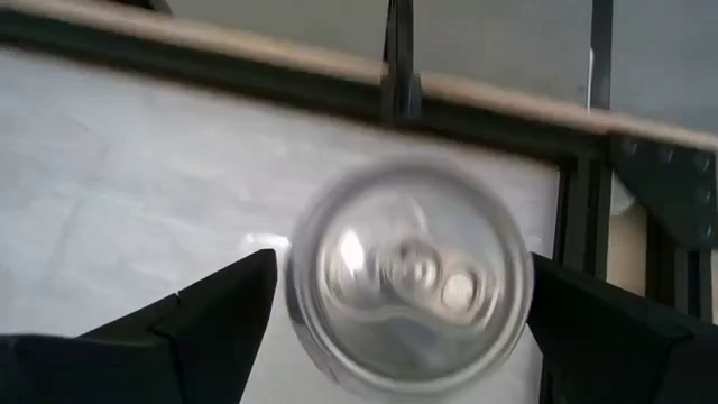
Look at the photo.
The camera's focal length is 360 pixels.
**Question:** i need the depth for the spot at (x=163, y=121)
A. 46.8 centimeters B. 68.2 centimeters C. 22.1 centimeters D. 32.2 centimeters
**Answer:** C.

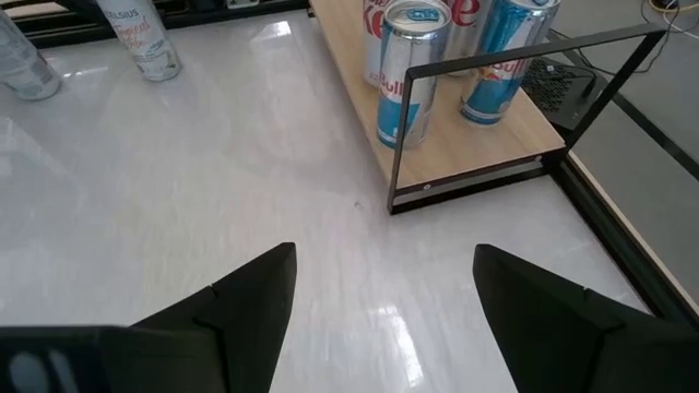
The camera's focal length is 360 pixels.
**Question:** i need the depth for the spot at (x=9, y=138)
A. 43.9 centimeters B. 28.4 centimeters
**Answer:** A.

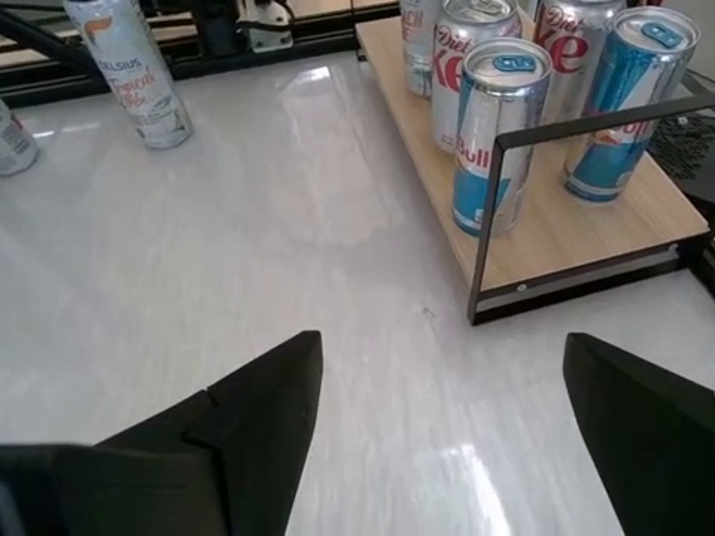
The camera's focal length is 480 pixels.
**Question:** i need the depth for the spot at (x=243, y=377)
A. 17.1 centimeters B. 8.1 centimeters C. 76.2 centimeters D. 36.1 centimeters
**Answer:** B.

